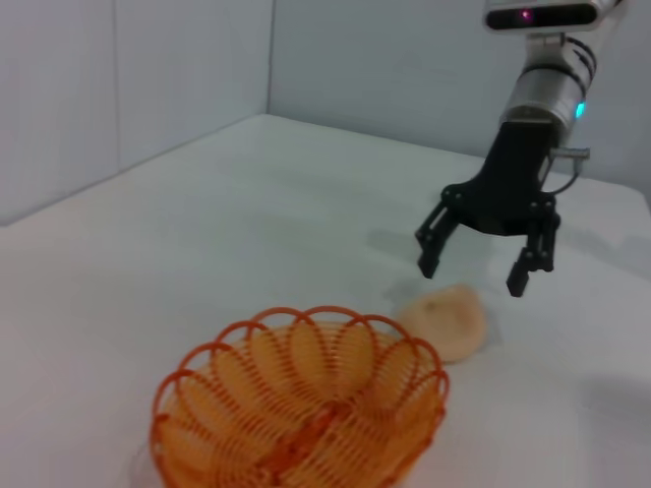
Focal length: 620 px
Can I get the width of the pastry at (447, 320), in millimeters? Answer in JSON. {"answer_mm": 54}
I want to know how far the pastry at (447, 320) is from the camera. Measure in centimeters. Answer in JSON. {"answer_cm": 44.1}
